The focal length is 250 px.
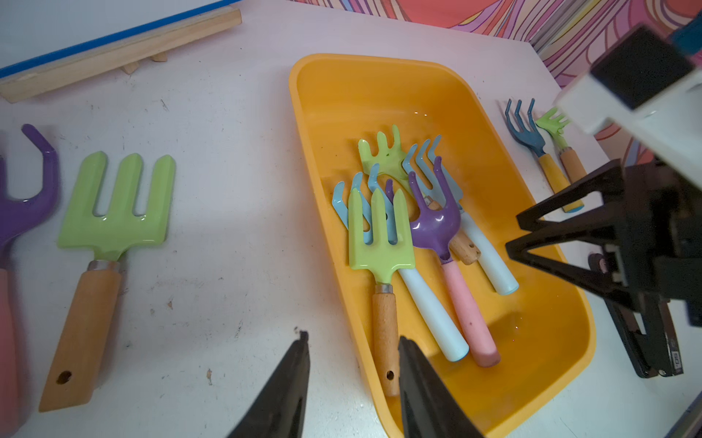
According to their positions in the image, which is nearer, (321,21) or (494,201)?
(494,201)

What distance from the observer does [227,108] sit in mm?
285

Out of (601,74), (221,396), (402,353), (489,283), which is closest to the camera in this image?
(402,353)

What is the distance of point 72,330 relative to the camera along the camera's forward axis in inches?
6.32

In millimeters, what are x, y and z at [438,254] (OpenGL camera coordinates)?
(98, -41, -276)

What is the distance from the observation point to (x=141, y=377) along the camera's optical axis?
0.589 feet

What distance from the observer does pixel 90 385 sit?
0.157 meters

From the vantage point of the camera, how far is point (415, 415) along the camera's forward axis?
0.239 feet

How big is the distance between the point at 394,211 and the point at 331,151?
10.5 cm

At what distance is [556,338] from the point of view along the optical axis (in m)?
0.248

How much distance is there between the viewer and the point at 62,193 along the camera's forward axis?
0.676 feet

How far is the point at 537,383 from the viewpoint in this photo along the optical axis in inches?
8.05

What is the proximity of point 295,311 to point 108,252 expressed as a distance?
0.515 ft

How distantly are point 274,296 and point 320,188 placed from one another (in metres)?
0.104

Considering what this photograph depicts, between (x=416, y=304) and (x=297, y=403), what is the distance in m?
0.199

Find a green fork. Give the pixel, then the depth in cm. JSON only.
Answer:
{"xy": [114, 212], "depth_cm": 20.9}

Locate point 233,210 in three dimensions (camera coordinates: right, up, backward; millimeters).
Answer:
(-118, 5, -244)
